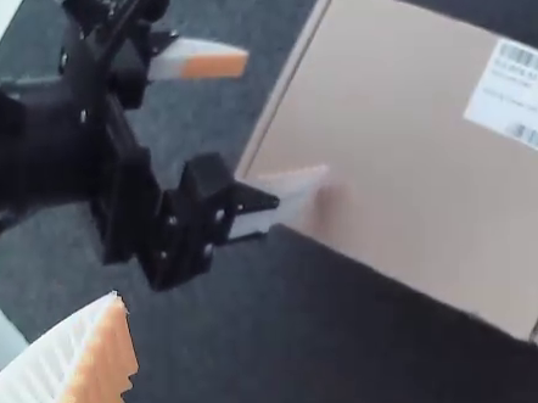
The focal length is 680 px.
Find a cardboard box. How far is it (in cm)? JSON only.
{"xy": [474, 149], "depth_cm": 30.1}
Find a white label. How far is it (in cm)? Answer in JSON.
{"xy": [533, 96], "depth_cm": 29.7}
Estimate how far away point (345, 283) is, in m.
0.41
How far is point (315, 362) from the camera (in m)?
0.41
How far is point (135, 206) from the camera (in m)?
0.27
